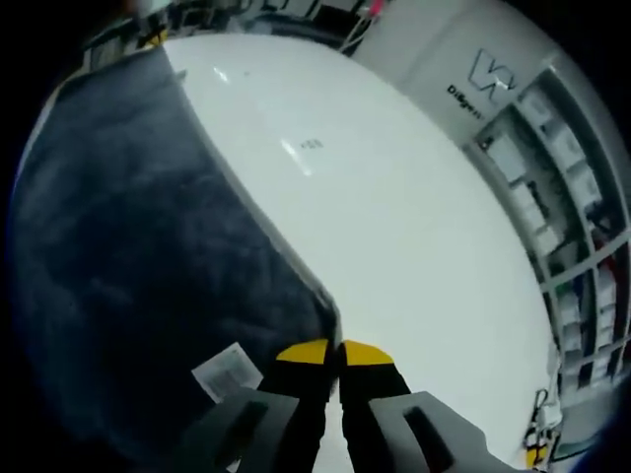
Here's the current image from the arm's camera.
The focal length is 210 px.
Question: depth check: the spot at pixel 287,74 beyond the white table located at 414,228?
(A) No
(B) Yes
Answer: B

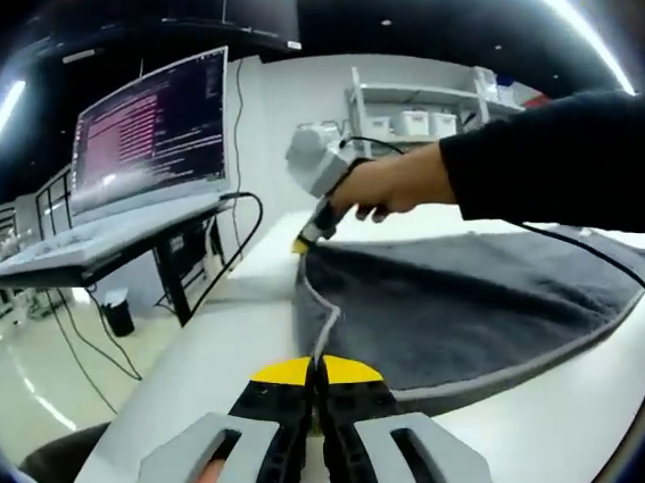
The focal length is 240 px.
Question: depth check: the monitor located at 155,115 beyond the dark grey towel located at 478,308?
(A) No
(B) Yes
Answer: B

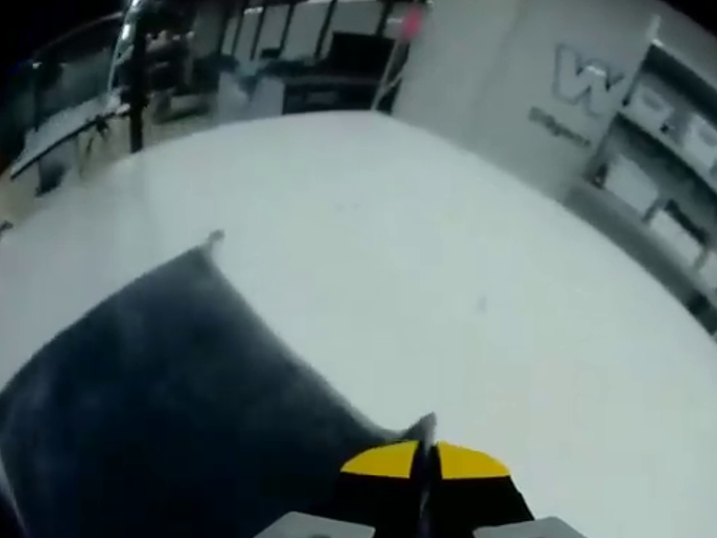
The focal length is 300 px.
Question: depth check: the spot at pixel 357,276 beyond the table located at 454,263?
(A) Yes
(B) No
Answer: B

